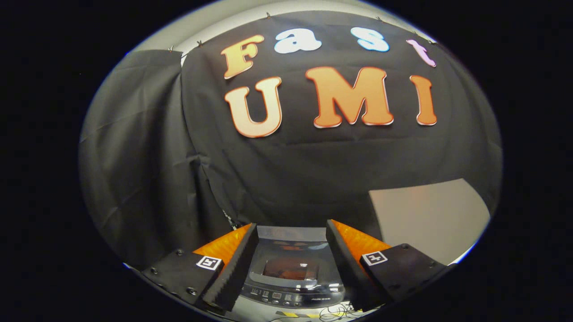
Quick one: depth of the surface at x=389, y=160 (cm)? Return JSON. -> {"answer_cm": 55.2}
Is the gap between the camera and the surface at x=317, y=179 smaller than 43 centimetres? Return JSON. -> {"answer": false}
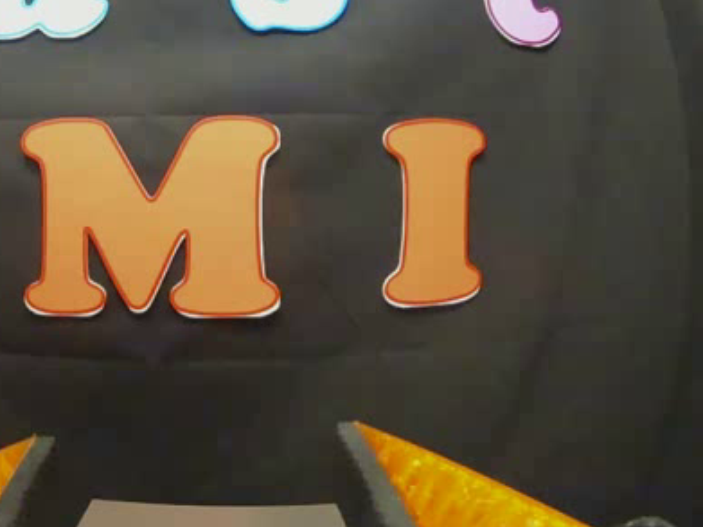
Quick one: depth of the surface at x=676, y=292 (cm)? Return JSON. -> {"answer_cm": 92.6}
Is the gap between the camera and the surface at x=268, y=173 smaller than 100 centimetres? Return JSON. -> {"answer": true}
